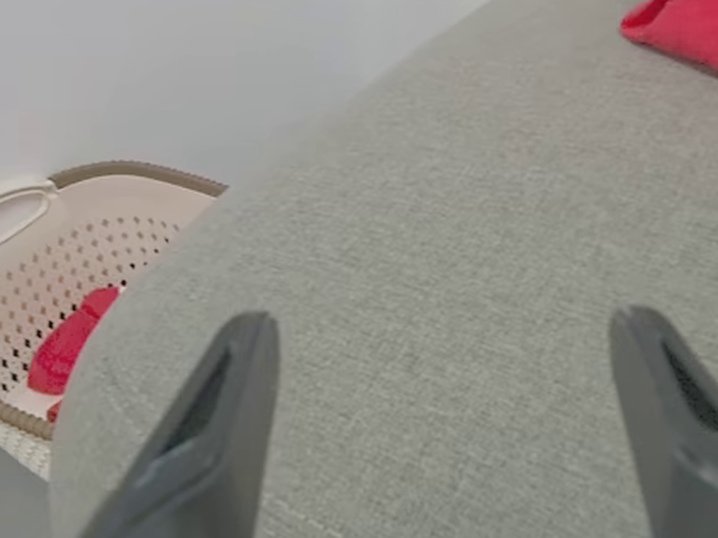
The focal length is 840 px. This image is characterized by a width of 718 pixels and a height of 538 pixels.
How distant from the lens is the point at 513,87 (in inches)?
14.50

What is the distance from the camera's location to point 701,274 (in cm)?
26.4

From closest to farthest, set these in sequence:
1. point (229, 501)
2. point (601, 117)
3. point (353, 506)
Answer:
point (229, 501)
point (353, 506)
point (601, 117)

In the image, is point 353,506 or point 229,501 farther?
point 353,506

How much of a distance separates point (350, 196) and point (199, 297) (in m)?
0.069

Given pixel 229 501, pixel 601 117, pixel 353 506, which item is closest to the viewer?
pixel 229 501

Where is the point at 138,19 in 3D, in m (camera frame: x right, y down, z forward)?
(-0.201, -0.229, 0.776)

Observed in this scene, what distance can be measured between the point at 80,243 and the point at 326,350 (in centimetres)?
61.6

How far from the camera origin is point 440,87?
0.381 m

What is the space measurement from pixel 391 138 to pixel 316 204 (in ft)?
0.165

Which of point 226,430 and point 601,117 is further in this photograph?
point 601,117

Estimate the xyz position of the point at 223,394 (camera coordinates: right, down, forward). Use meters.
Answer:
(-0.015, 0.014, 0.095)

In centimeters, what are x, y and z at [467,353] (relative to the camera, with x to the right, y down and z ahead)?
(3.4, 2.6, 26.2)

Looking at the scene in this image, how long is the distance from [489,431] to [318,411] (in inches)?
2.08

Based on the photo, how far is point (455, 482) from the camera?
0.235 metres

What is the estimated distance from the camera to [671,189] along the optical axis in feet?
0.970

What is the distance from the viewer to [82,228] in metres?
0.830

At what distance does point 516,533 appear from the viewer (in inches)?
8.72

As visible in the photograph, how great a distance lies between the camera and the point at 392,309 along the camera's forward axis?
28.0cm

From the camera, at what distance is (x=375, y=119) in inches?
14.63

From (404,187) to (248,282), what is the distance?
0.230 ft

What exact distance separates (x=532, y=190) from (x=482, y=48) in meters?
0.125
